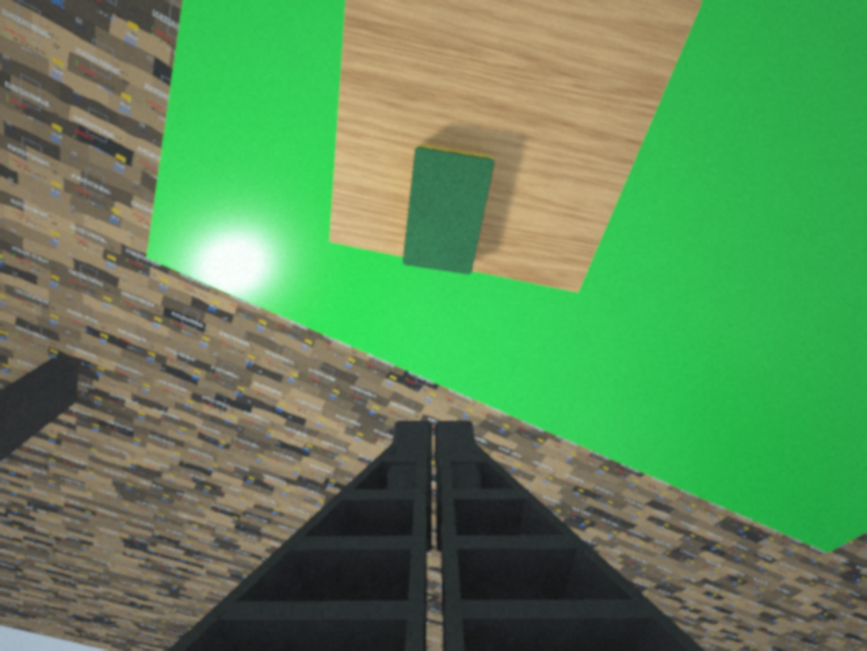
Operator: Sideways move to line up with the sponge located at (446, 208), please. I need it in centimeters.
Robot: 1.2 cm right
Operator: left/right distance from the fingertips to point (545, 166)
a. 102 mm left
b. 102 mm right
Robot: b
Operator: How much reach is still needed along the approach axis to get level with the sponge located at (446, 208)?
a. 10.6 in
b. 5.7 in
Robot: a
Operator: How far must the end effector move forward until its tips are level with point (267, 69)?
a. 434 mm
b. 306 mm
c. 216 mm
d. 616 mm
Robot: b
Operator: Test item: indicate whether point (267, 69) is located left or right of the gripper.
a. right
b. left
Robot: b
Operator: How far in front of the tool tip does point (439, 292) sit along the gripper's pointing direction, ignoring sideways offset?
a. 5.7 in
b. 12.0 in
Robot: b
